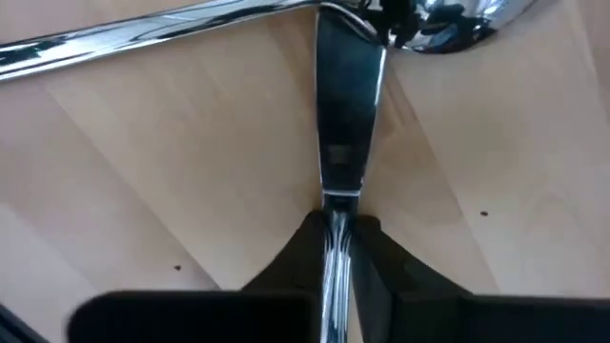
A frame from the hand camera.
Operator: Which lies at the greater depth: point (111, 57) or point (156, 308)?
Options: point (111, 57) | point (156, 308)
Robot: point (111, 57)
Operator: How far into the scene is point (149, 15), counting from the camera?
Options: 3.8 cm | 32.6 cm | 16.0 cm | 7.8 cm
Robot: 7.8 cm
Operator: Would you say point (538, 183) lies more than 20 cm from where the camera is?
Options: No | Yes
Robot: No
